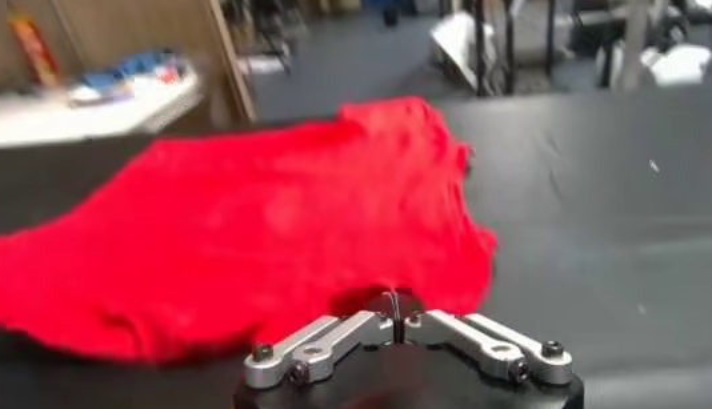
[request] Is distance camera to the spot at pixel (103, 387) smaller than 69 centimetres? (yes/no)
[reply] yes
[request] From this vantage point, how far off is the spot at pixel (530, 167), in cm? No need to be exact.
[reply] It's roughly 54 centimetres from the lens.
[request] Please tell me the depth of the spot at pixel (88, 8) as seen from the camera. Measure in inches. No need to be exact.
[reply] About 58 inches from the camera.
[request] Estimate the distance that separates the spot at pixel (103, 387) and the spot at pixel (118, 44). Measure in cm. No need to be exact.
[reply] Straight line: 152 centimetres.
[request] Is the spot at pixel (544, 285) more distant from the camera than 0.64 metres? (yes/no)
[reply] no
